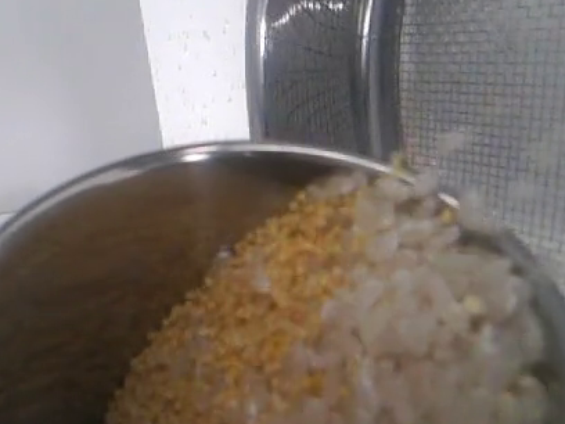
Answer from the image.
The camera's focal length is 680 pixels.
Give me the depth of point (112, 291). No need to be exact. Tell me briefly. -> Looks like 11cm.
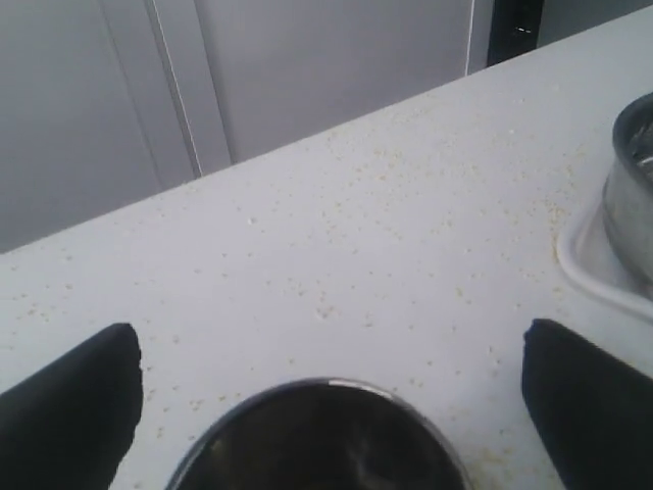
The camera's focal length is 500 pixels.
Give me the depth of point (128, 144). No need to be exact. Tell me briefly. -> Looks like 73cm.
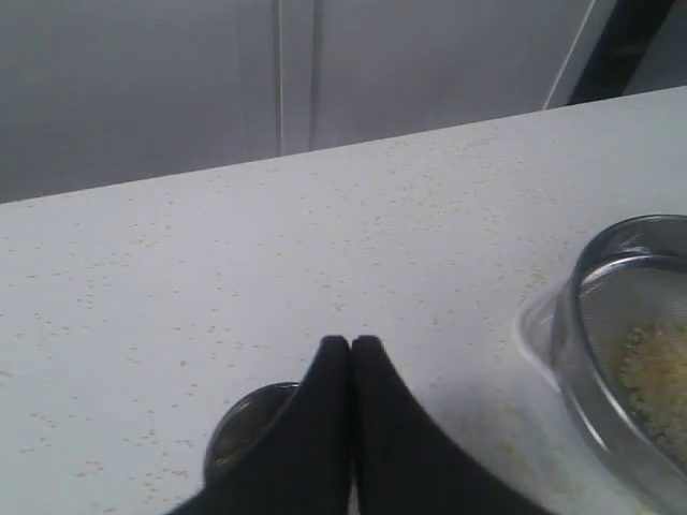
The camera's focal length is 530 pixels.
Give me the depth of point (467, 487). No need to be exact. Tell me briefly. -> Looks like 6cm.
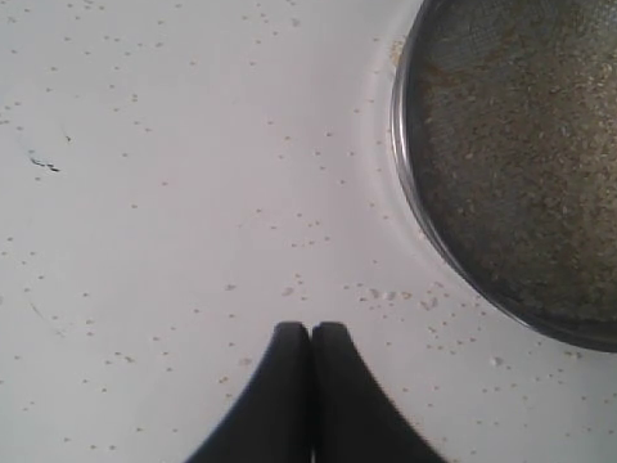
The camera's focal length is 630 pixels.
Give me the depth of point (593, 346). No need to be exact. Tell me briefly. -> Looks like 29cm.
